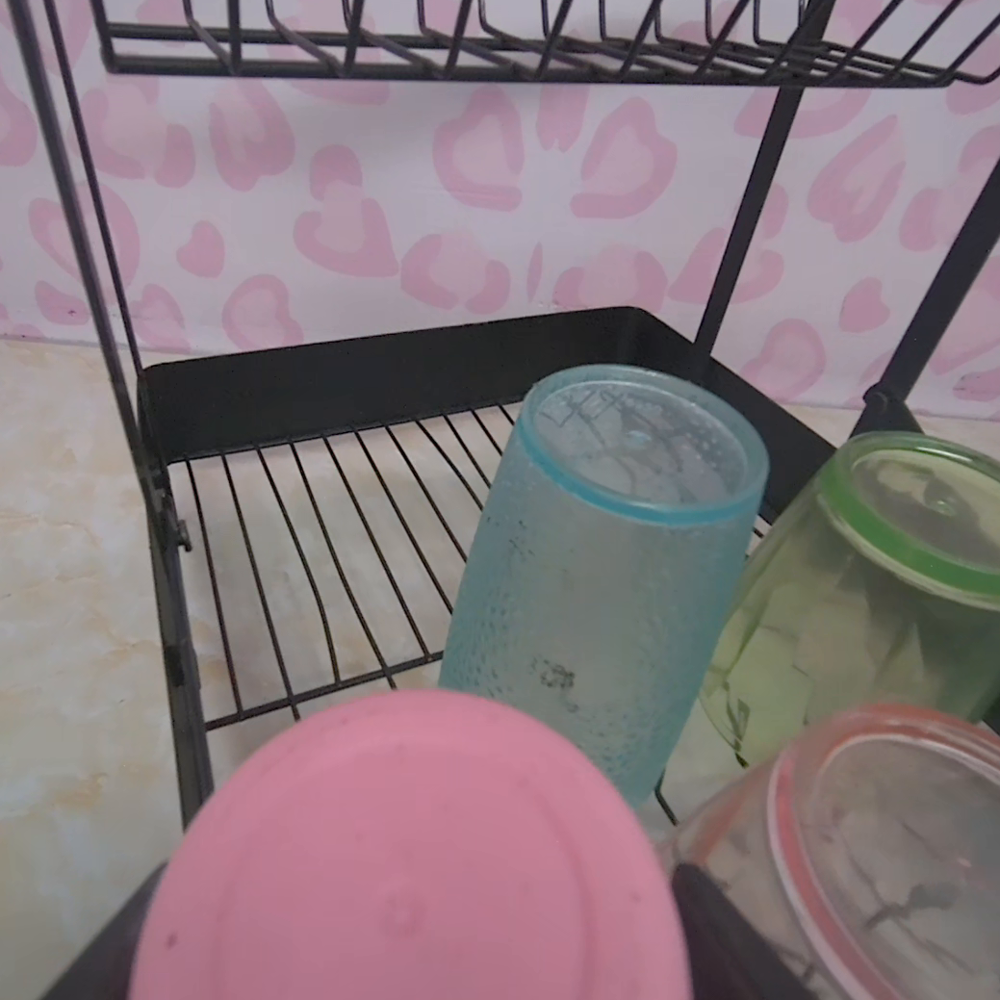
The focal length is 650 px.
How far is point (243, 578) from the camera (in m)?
0.293
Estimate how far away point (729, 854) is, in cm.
12.3
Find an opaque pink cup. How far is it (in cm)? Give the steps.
Position in the image: (411, 940)
Opposite edges: (153, 901), (672, 901)
Size in the image = 672 - 153 = 519 px
Real size ≈ 5.7 cm
Depth = focal length × real size / size in the image = 650 × 5.7 / 519 = 7.1 cm
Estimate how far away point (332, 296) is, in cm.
45.7
